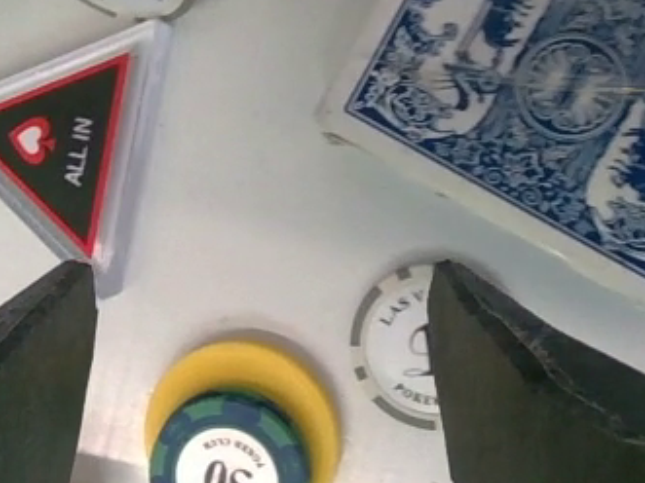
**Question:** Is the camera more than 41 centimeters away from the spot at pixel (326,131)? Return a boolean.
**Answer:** False

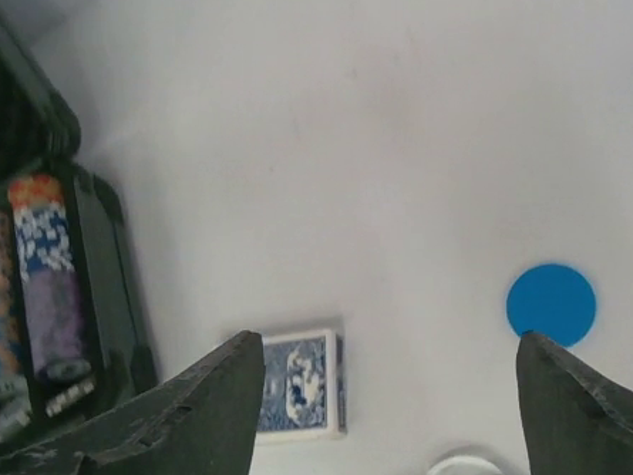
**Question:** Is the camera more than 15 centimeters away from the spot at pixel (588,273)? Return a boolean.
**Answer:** True

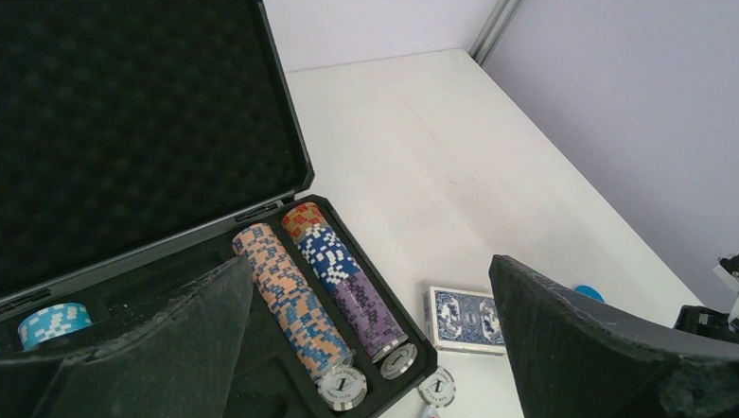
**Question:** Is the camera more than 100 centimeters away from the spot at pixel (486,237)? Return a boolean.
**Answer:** False

